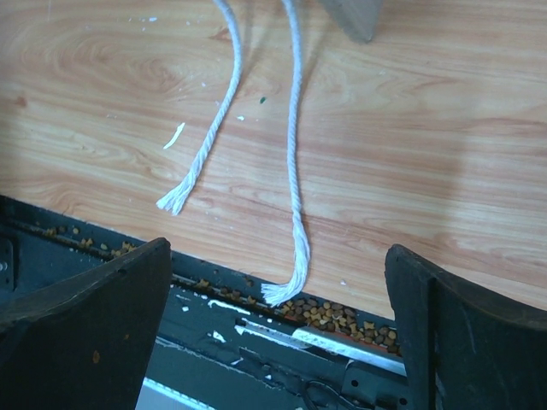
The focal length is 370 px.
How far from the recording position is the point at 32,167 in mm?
431

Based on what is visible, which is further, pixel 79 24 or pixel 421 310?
pixel 79 24

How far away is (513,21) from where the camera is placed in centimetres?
22.8

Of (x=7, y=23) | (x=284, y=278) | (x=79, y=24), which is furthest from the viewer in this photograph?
(x=7, y=23)

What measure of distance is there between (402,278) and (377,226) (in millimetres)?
170

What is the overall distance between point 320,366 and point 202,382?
13.0 cm

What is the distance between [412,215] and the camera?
27.2 centimetres

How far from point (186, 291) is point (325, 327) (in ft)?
0.46

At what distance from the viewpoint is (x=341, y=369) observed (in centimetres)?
31.7

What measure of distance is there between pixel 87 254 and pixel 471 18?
1.400 feet

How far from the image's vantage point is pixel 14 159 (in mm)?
441

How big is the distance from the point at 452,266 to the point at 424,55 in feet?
0.51

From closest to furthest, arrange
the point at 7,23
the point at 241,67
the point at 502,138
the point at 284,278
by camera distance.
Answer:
the point at 502,138, the point at 241,67, the point at 284,278, the point at 7,23

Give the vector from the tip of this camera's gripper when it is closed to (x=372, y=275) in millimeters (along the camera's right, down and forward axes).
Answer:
(78, 40, 143)

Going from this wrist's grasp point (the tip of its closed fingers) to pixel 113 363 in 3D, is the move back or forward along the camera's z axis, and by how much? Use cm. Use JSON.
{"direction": "back", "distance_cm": 4.6}

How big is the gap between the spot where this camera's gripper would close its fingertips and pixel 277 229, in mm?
170

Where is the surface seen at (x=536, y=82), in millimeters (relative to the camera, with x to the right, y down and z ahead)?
(171, -80, 228)

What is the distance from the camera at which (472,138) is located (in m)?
0.25

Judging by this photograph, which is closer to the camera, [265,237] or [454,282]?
[454,282]

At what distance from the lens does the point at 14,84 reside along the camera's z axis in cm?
42.0

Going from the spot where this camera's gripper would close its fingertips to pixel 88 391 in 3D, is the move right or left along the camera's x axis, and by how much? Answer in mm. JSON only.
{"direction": "left", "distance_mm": 47}

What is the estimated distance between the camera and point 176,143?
0.35m

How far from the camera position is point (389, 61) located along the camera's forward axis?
261 millimetres

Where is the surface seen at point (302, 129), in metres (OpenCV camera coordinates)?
(0.024, -0.061, 0.296)

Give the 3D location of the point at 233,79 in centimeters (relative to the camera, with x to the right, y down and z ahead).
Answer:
(-3.2, -10.4, 30.4)

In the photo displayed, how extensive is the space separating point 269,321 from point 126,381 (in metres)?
0.24
